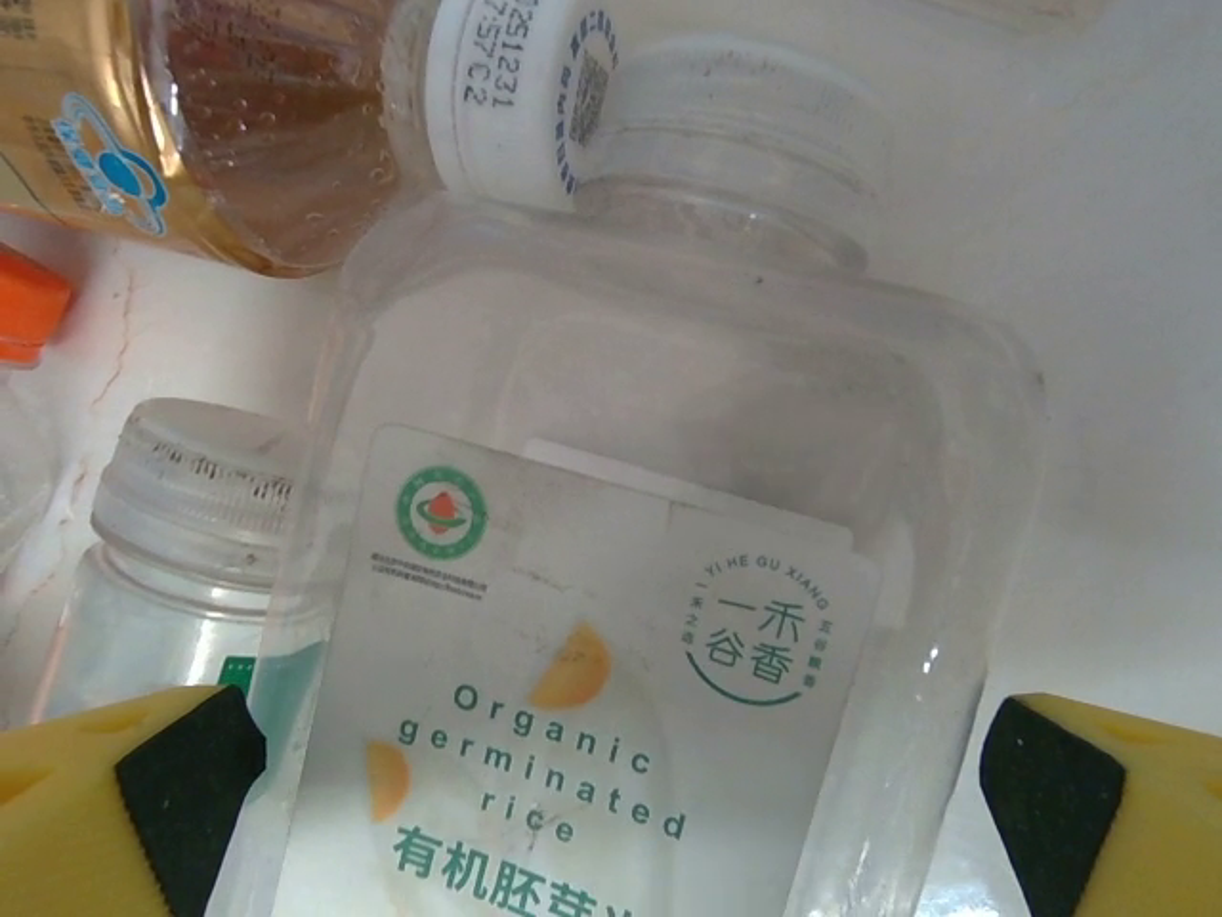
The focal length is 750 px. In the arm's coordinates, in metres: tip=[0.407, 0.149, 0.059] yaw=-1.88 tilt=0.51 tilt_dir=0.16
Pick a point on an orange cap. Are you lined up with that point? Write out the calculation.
Orange cap: at (35, 295)
Going straight down, the gripper lands at: (617, 726)
Offset right in the image ≈ -0.131 m
Offset up in the image ≈ 0.064 m
Image right, in the arm's axes = (cos(yaw), sin(yaw)) = (cos(-1.88), sin(-1.88)) = (-0.304, -0.953)
Image up, in the arm's axes = (-sin(yaw), cos(yaw)) = (0.953, -0.304)
Move = offset right * image right + offset up * image up = -0.131 * (-0.304, -0.953) + 0.064 * (0.953, -0.304) = (0.101, 0.105) m
Goal = tip + move = (0.407, 0.149) + (0.101, 0.105) = (0.508, 0.254) m
Length of the move = sqrt(0.101^2 + 0.105^2) = 0.146 m
Lined up (within 0.02 m)? 0.146 >= 0.02, so no
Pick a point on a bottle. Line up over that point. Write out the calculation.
Bottle: at (239, 132)
Going straight down, the gripper lands at: (617, 726)
Offset right in the image ≈ -0.049 m
Offset up in the image ≈ 0.076 m
Image right, in the arm's axes = (cos(yaw), sin(yaw)) = (cos(-1.88), sin(-1.88)) = (-0.304, -0.953)
Image up, in the arm's axes = (-sin(yaw), cos(yaw)) = (0.953, -0.304)
Move = offset right * image right + offset up * image up = -0.049 * (-0.304, -0.953) + 0.076 * (0.953, -0.304) = (0.087, 0.024) m
Goal = tip + move = (0.407, 0.149) + (0.087, 0.024) = (0.494, 0.173) m
Length of the move = sqrt(0.087^2 + 0.024^2) = 0.090 m
Already lined up (within 0.02 m)? 0.090 >= 0.02, so no
